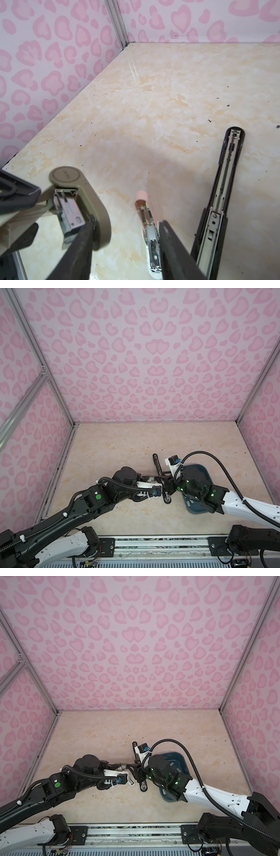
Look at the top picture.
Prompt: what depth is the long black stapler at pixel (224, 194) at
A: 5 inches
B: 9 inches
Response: B

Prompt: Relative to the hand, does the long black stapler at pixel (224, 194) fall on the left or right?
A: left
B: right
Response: B

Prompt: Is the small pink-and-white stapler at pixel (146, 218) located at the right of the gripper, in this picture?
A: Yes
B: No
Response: A

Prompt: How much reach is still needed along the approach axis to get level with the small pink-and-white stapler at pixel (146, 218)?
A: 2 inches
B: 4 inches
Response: B

